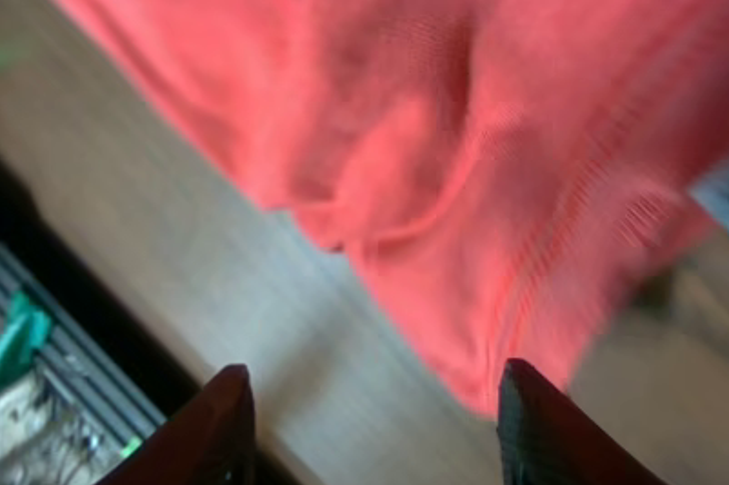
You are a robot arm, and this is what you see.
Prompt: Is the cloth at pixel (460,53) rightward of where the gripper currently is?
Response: Yes.

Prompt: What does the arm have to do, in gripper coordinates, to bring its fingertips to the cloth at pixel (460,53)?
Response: Right 2.2 cm, up 4.1 cm, forward 8.3 cm.

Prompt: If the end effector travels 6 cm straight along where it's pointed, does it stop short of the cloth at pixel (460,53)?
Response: Yes.

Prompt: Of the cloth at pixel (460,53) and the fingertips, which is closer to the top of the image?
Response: The cloth at pixel (460,53).

